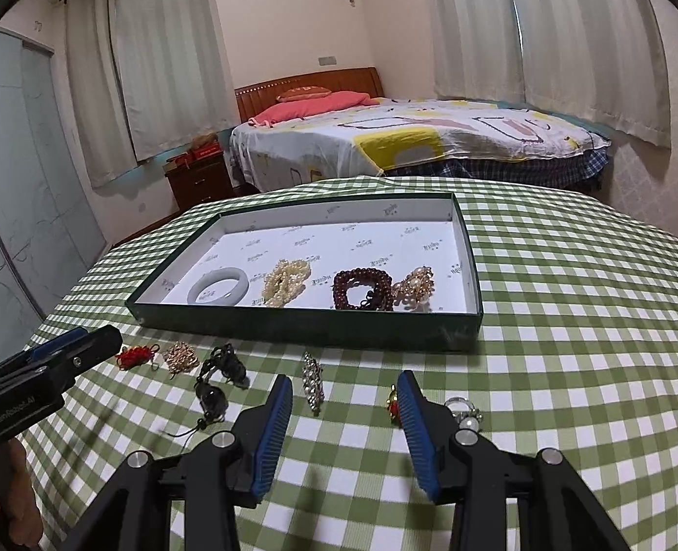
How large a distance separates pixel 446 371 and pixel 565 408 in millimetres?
86

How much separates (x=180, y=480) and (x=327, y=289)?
0.215 metres

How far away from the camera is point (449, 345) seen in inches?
7.23

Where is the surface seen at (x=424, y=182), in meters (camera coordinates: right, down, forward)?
(0.159, -0.178, 0.531)

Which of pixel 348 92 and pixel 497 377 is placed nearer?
pixel 497 377

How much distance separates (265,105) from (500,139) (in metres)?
2.106

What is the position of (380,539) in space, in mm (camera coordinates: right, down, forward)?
(20, 123, 99)

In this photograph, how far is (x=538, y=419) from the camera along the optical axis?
131 mm

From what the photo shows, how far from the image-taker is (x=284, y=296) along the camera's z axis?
0.261m

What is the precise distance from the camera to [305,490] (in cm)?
12.7

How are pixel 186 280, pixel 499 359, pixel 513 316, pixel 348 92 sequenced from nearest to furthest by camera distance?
1. pixel 499 359
2. pixel 513 316
3. pixel 186 280
4. pixel 348 92

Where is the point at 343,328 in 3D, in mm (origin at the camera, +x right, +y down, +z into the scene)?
(3, 35, 196)

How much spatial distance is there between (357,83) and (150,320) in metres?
2.902

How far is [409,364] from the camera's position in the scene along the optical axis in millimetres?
187

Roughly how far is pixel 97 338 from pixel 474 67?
7.056ft

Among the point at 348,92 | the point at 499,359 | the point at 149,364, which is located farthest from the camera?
the point at 348,92

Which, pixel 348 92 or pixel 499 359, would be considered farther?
pixel 348 92

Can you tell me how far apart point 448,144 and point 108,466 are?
79.9cm

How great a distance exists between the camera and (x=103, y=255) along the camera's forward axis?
186.2 cm

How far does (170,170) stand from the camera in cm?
183.7

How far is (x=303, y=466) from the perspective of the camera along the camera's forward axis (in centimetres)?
13.9

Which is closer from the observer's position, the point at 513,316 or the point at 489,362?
the point at 489,362

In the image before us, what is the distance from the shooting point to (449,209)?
1.096ft
